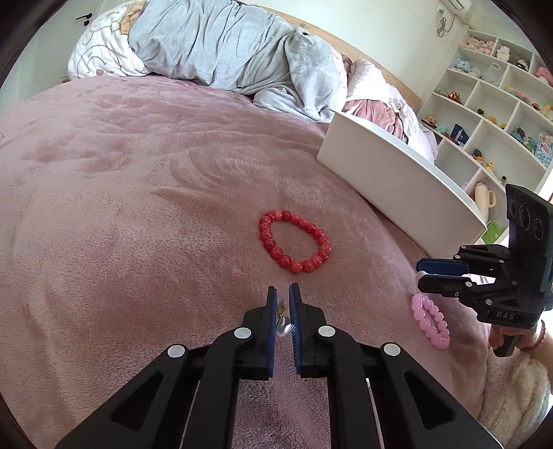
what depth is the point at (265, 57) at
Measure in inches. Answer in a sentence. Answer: The depth of the point at (265, 57) is 20.6 inches.
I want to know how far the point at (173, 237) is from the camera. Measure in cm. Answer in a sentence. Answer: From the viewpoint of this photo, the point at (173, 237) is 14.1 centimetres away.
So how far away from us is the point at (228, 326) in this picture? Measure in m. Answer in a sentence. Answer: The point at (228, 326) appears at a camera distance of 0.113 metres.
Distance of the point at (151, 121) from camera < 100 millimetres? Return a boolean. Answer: false
